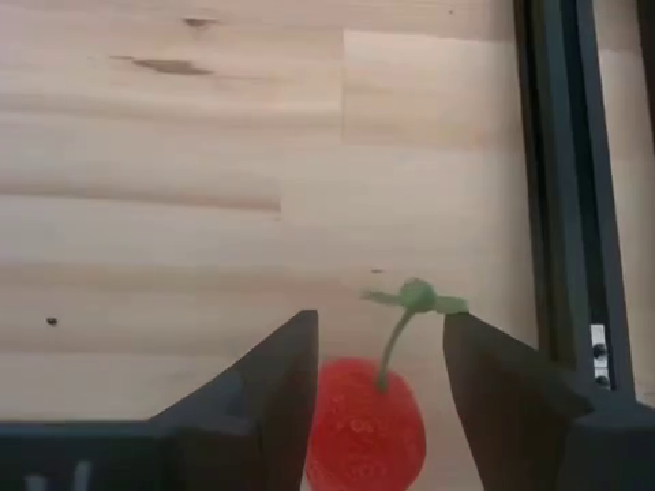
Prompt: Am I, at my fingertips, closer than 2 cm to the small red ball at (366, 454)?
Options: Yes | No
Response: No

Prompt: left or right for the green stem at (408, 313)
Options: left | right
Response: right

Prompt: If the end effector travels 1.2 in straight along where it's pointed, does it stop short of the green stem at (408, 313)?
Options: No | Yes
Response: Yes

